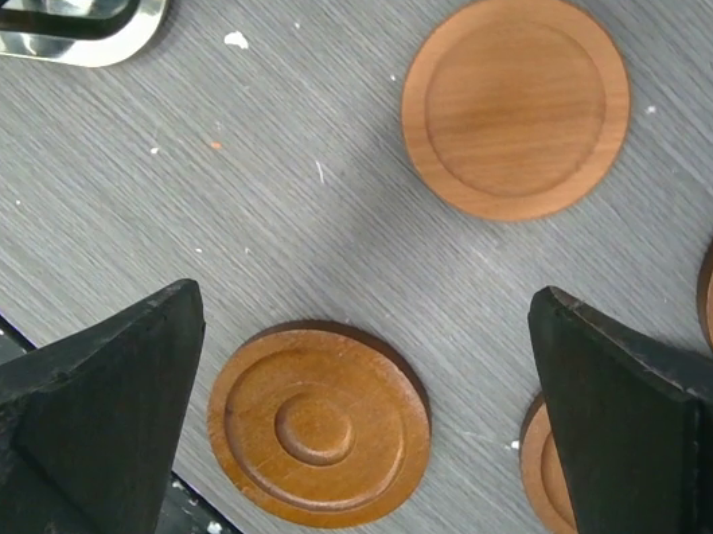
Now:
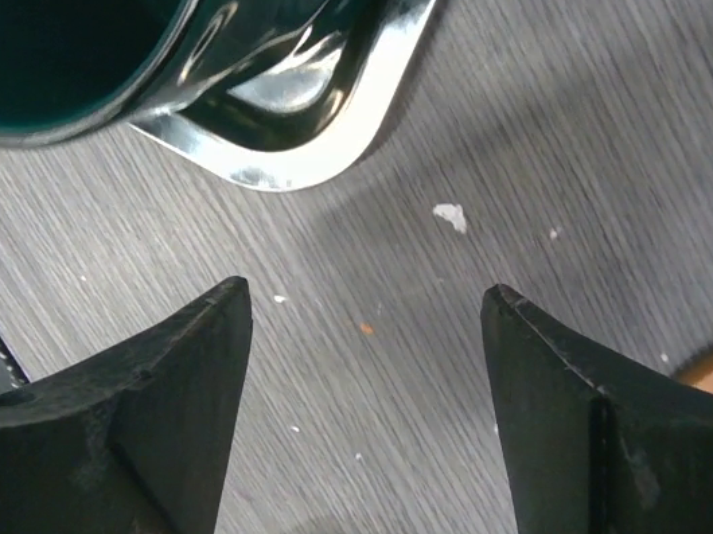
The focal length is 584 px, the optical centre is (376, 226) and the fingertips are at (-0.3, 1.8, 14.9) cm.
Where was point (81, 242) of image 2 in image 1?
[9, 174]
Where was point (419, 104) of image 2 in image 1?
out of view
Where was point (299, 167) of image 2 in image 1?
[129, 41]
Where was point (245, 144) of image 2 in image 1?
[90, 41]
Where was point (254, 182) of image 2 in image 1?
[101, 62]
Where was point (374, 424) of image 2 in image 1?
[248, 217]
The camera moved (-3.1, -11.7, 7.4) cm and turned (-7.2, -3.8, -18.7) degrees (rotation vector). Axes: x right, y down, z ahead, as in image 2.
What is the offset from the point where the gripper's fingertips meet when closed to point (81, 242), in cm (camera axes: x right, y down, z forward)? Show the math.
Same point in image 1: (9, 174)
Lens distortion: small
Without the rotation = (9, 174) rotated by (7.2, 3.8, 18.7) degrees = (97, -6)
Parallax in y = -6 - 242 = -248 px
Pixels from centre = -6 - 226 = -232 px
Depth = (focal length * move down - pixels from centre * move ahead) / parallax = (584 * (-11.7) - (-232) * 7.4) / (-248) = (-6832.8 - (-1716.8)) / (-248) = -5116 / (-248) = 20.6 cm
Right of the camera = (x - centre x) * depth / focal length = (81 - 376) * 20.6 / 584 = -10.4 cm
Down from the camera = (y - centre y) * depth / focal length = (242 - 226) * 20.6 / 584 = 0.6 cm
From the fingertips = (right, down, depth) - fingertips = (-10.4, 0.6, 20.6) - (-0.3, 1.8, 14.9) = (-10.1, -1.2, 5.7) cm
Between the fingers? no
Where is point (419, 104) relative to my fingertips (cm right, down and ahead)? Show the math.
Same point in image 1: out of view, so can't triangulate
Estimated depth ≈ 15.3 cm
Right of the camera = (x - centre x) * depth / focal length = (419 - 376) * 15.3 / 584 = 1.1 cm
Down from the camera = (y - centre y) * depth / focal length = (104 - 226) * 15.3 / 584 = -3.2 cm
From the fingertips = (right, down, depth) - fingertips = (1.1, -3.2, 15.3) - (-0.3, 1.8, 14.9) = (1.4, -5.0, 0.4) cm
Between the fingers? no
